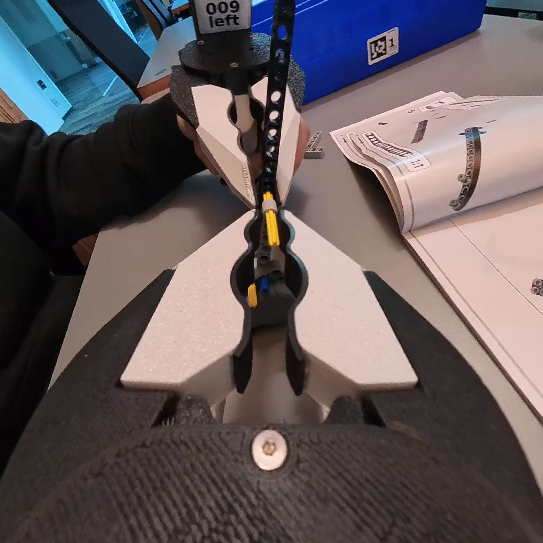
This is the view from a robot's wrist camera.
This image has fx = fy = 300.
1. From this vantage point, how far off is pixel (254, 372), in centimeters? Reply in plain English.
In this image, the depth of pixel (254, 372) is roughly 18.5 centimeters.
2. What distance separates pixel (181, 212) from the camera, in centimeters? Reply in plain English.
The distance between the lens and pixel (181, 212) is 32.1 centimeters.
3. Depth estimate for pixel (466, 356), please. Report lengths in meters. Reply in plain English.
From the viewpoint of this photo, pixel (466, 356) is 0.156 meters away.
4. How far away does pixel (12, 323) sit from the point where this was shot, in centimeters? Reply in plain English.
Pixel (12, 323) lies at roughly 26.4 centimeters from the camera.
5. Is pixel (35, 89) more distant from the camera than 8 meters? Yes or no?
No
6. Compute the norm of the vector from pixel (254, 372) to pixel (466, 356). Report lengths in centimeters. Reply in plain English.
The real-world distance between pixel (254, 372) and pixel (466, 356) is approximately 11.2 centimeters.
